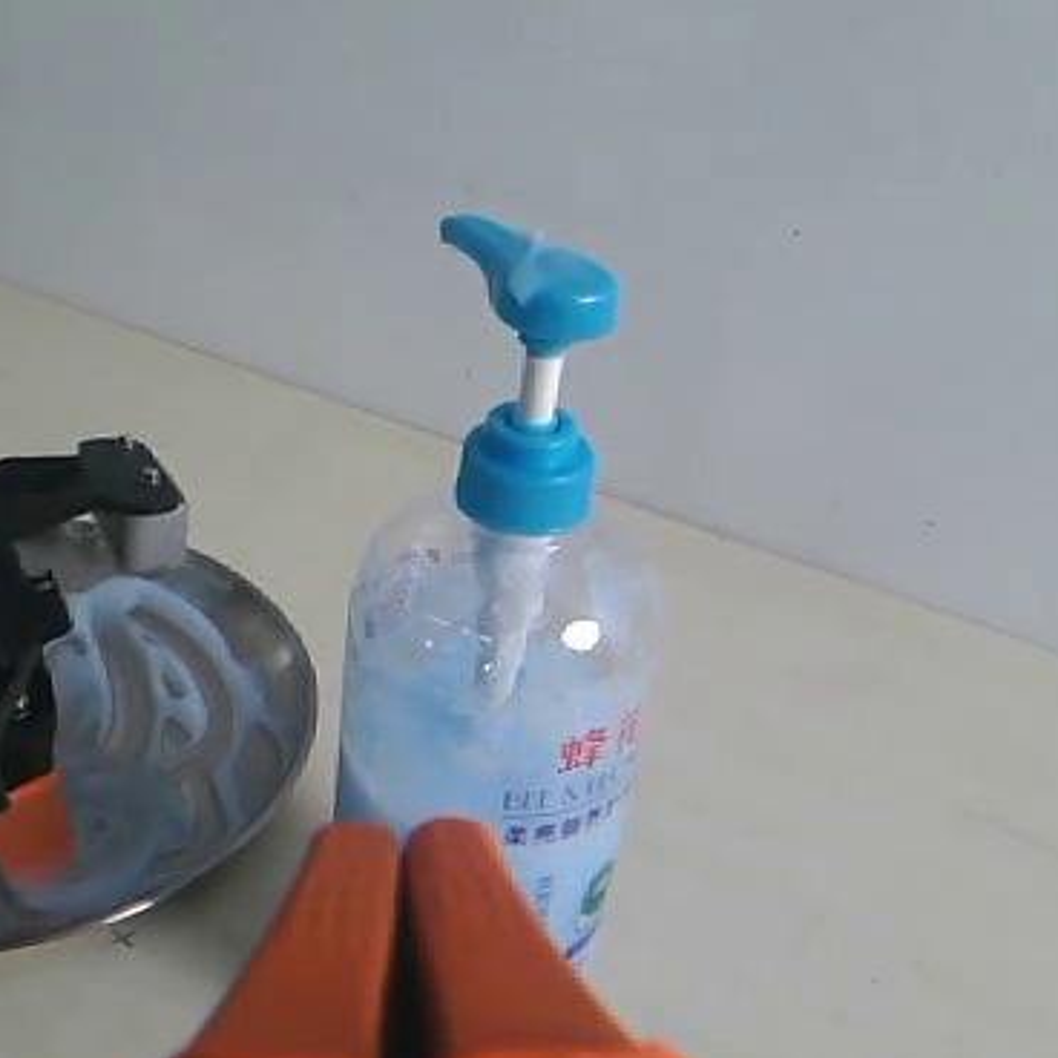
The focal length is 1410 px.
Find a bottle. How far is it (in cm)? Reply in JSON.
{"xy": [504, 682], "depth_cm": 37.1}
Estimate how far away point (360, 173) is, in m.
0.766
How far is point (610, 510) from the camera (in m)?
0.764
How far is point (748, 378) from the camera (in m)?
0.702
